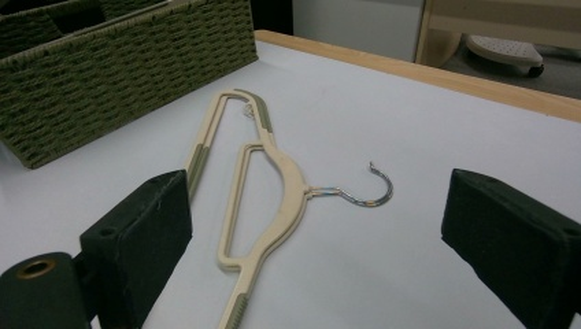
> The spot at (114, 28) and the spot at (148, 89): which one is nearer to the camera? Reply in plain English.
The spot at (114, 28).
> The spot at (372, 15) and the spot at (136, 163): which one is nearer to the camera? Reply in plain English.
The spot at (136, 163).
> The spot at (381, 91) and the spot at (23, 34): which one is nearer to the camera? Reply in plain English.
The spot at (381, 91).
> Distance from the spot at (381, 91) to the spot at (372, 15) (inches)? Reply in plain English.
Somewhere around 50 inches.
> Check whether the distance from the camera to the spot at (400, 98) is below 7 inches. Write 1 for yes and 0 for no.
0
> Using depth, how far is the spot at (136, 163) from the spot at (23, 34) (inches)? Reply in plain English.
Roughly 14 inches.
